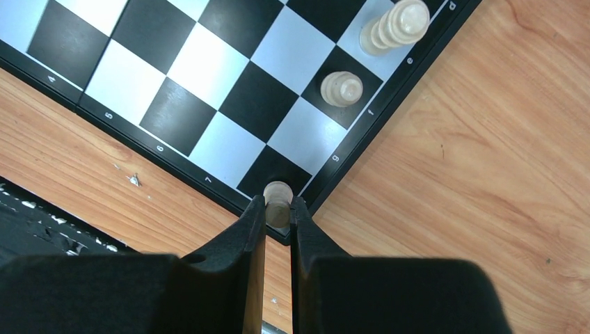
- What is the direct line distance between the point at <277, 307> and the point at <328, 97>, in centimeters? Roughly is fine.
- It's about 15 cm.
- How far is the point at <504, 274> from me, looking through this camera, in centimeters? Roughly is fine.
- About 21 cm.
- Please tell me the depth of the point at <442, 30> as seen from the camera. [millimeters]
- 150 mm.
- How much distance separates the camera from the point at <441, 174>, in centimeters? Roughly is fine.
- Depth: 19 cm.
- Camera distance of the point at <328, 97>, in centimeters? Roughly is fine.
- The point at <328, 97> sits about 14 cm away.
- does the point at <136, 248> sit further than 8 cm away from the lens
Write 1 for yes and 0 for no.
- 1
